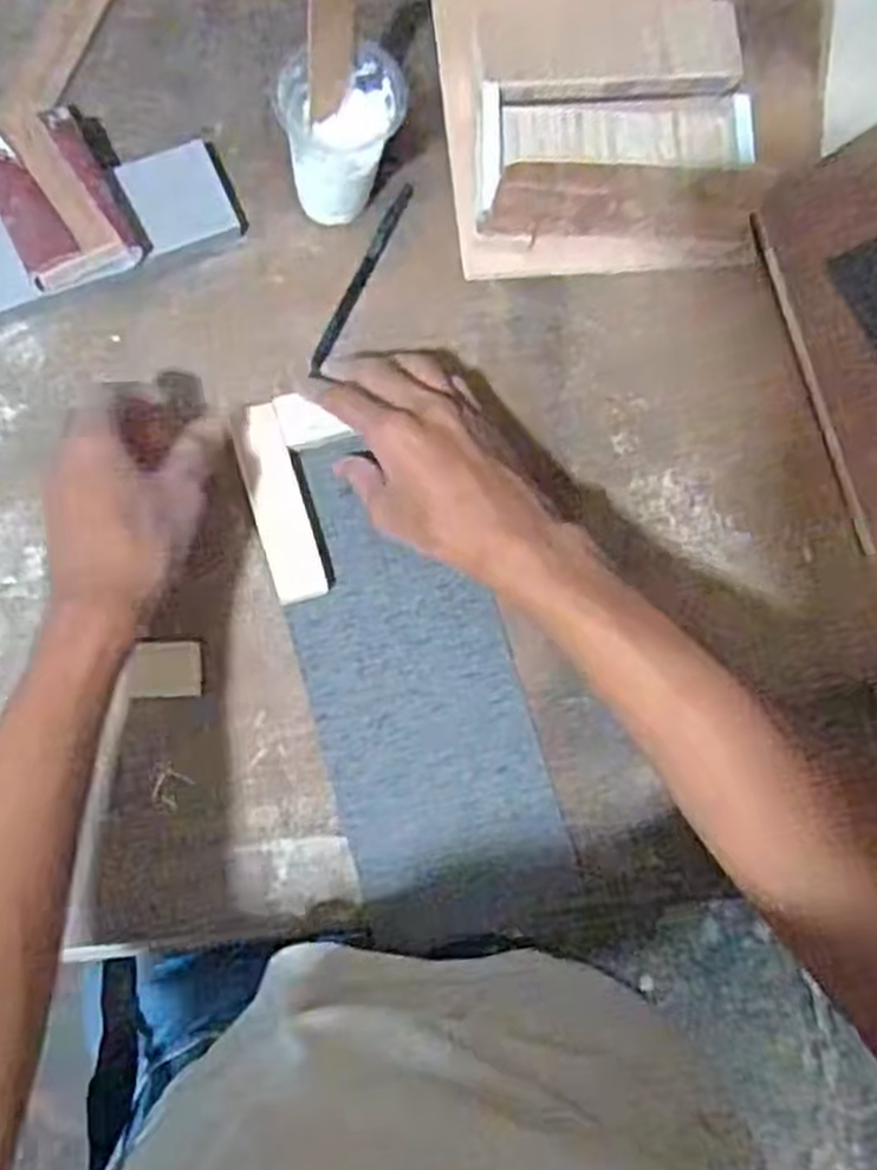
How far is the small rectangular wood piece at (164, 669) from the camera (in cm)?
53.3
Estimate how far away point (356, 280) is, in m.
0.579
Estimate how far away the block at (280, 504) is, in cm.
54.4
